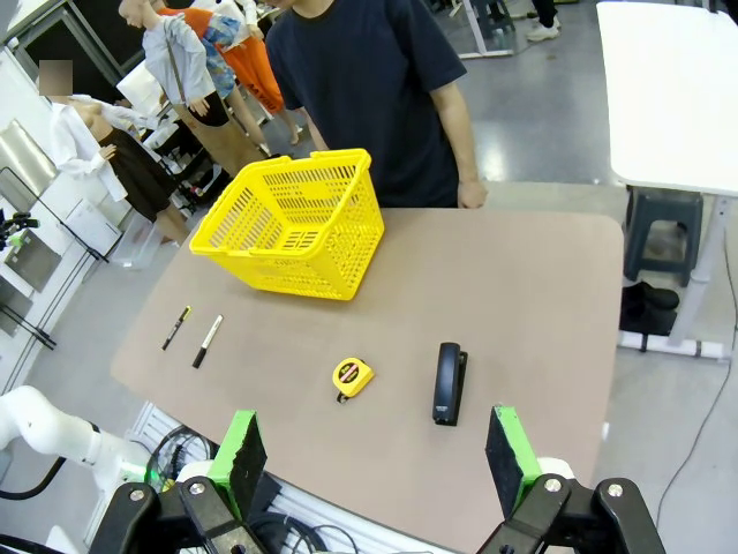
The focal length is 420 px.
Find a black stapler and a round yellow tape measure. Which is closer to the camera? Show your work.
Black stapler: at (452, 360), depth ≈ 58.7 cm
Round yellow tape measure: at (352, 374), depth ≈ 67.7 cm
Compare the depths: 58.7 < 67.7
Closer: black stapler
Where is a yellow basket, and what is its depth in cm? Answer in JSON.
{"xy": [295, 227], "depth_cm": 100.0}
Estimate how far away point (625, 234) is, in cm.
158.5
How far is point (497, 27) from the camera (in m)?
3.088
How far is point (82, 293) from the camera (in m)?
3.444
